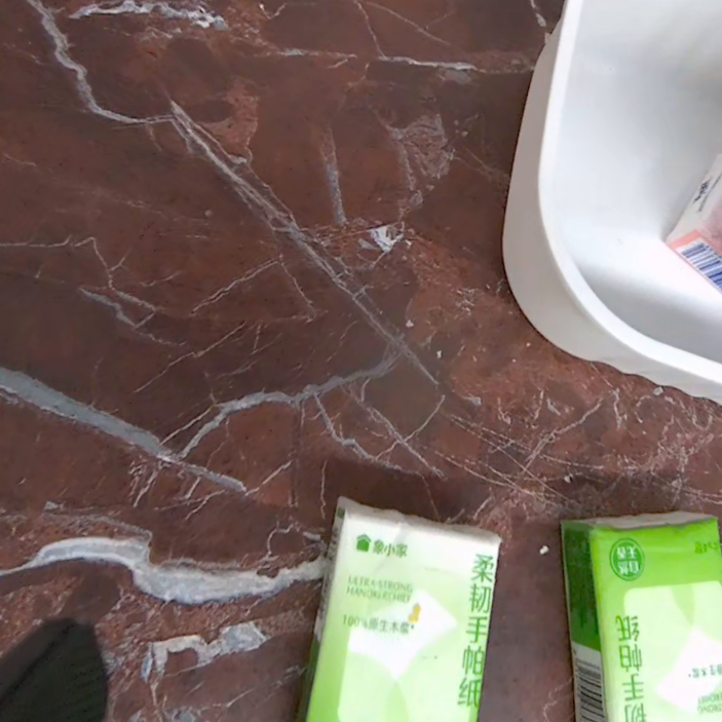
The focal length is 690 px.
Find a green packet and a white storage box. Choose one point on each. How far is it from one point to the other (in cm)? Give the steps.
Green packet: at (386, 719), depth ≈ 19.9 cm
White storage box: at (709, 43), depth ≈ 30.2 cm
Difference across the image ≈ 25.1 cm
Depth difference = 30.2 - 19.9 = 10.3 cm
Distance = sqrt(difference across the image^2 + depth difference^2) = sqrt(25.1^2 + 10.3^2) = 27.1 cm
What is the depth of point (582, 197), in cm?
29.1
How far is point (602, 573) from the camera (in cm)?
23.2
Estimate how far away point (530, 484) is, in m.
0.26
